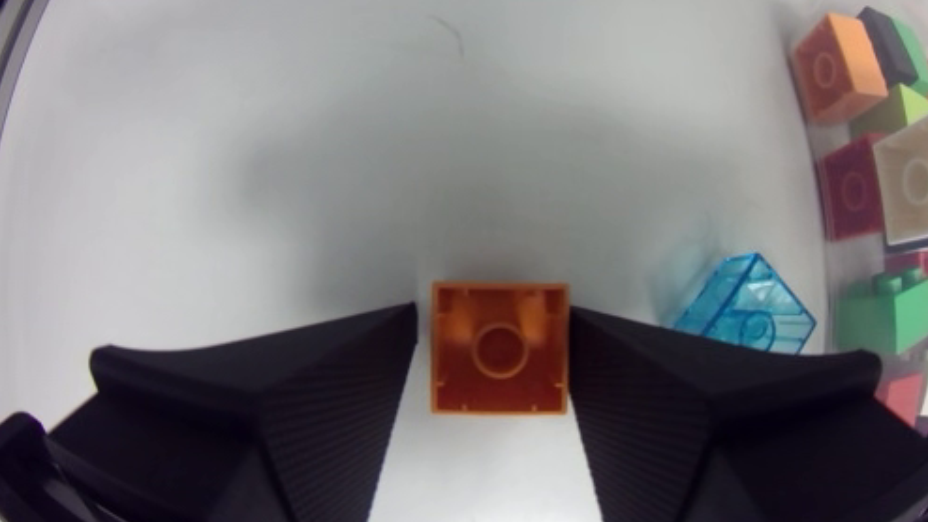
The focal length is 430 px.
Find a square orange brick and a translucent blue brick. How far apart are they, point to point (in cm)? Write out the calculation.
Square orange brick: at (500, 363), depth ≈ 11.0 cm
Translucent blue brick: at (746, 303), depth ≈ 9.8 cm
Difference in the image plane ≈ 6.8 cm
Depth difference = 11.0 - 9.8 = 1.2 cm
Total distance = sqrt(difference in the image plane^2 + depth difference^2) = sqrt(6.8^2 + 1.2^2) = 6.9 cm
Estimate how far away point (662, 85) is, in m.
0.131
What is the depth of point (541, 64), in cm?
13.2
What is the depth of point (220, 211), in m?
0.122
